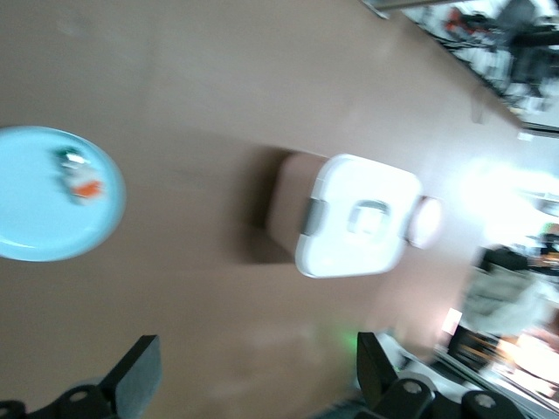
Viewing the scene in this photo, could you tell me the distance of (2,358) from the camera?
1.608ft

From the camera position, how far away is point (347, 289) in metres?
1.01

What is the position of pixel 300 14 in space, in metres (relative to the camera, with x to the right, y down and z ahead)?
(0.031, -0.363, 0.613)

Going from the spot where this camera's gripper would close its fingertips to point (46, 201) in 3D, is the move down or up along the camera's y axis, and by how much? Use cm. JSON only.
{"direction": "up", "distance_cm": 7.9}

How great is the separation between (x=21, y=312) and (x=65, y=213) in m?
0.16

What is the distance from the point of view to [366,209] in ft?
2.17

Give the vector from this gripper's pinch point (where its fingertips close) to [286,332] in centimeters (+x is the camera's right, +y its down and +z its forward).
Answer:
(2.0, 25.1, 72.4)

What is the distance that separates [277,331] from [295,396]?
305 millimetres

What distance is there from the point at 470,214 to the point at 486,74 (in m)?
0.57

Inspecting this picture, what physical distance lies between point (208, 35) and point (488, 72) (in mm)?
991

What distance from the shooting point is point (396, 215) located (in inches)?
29.01

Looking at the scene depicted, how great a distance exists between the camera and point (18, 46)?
1.298 feet

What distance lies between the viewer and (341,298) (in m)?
1.00

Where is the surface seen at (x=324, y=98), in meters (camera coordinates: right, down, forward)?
(0.087, -0.243, 0.712)

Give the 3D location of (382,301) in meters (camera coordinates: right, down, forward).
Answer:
(0.343, 0.306, 1.170)

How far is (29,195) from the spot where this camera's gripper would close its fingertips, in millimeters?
441

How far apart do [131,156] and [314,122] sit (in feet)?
1.23

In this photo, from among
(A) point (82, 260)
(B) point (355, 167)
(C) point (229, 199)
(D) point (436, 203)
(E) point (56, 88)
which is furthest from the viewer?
(D) point (436, 203)

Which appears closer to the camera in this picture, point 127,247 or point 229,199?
point 127,247

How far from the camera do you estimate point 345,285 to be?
0.99 m

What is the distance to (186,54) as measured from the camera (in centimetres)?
51.5

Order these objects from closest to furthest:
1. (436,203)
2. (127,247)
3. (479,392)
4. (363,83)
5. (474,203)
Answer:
(479,392) < (127,247) < (363,83) < (436,203) < (474,203)

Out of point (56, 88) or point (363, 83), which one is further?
point (363, 83)

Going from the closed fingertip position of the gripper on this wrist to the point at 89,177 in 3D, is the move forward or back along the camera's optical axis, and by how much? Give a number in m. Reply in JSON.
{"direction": "forward", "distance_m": 0.296}

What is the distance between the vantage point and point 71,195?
47.7 cm

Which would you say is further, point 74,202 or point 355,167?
point 355,167

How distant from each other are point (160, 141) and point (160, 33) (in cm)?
15.5
